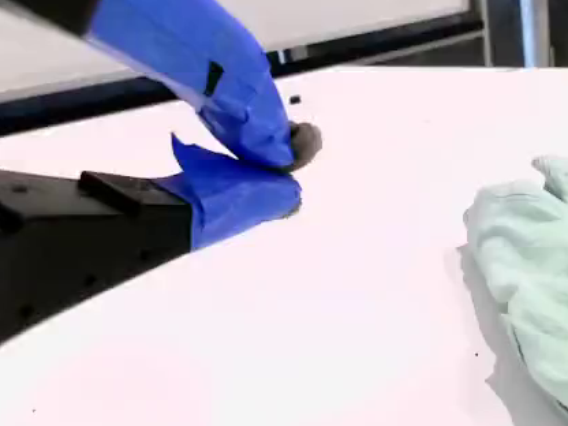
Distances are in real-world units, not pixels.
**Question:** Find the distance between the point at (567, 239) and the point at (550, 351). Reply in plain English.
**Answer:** Best guess: 0.054 metres.

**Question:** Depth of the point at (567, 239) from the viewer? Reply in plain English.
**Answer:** About 0.165 metres.

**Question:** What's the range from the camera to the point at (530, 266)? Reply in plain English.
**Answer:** That's 0.162 metres.

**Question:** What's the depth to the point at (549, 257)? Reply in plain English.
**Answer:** 0.162 metres from the camera.

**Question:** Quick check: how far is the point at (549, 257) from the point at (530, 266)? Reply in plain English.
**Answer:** Looks like 0.007 metres.

